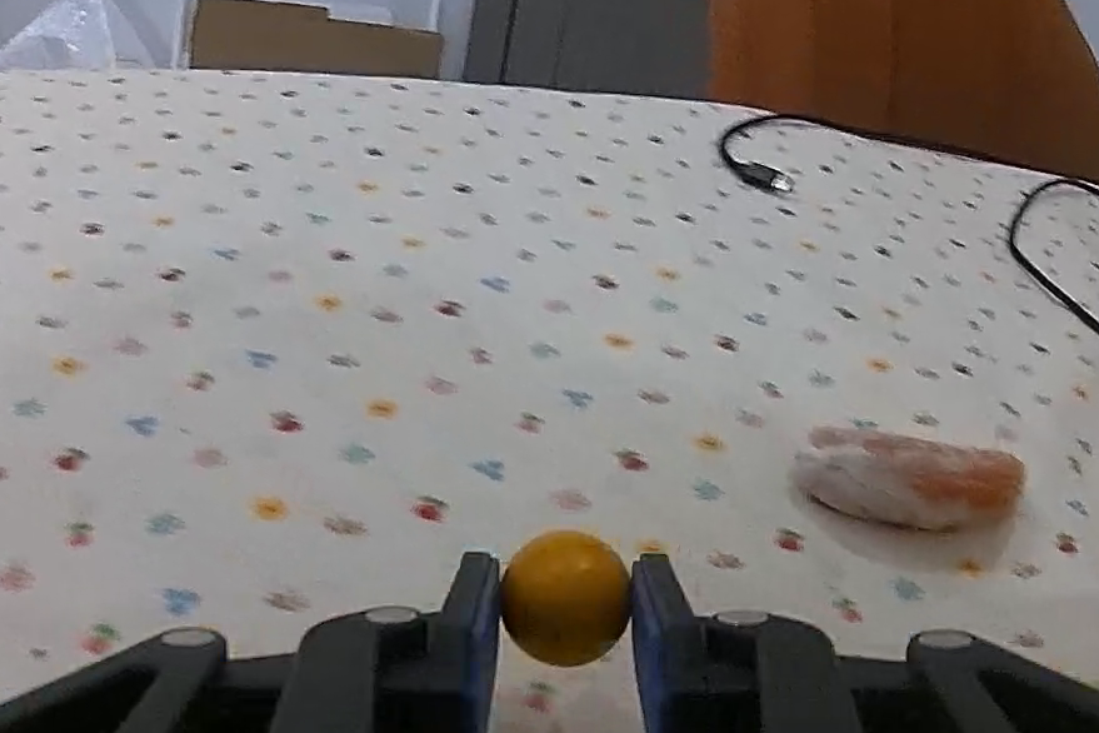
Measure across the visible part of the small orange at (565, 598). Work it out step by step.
True size ~ 2.1 cm
Opposite edges: (565, 530), (565, 666)
Apparent size = 666 - 530 = 136 px
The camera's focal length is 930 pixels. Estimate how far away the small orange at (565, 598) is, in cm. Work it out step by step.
Distance = focal length * true size / apparent size = 930 * 2.1 / 136 = 14.4 cm
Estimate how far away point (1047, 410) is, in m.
0.299
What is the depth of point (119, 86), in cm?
39.9
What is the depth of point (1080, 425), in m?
0.298
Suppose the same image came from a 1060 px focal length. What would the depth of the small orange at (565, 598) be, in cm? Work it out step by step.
Distance = focal length * true size / apparent size = 1060 * 2.1 / 136 = 16.4 cm
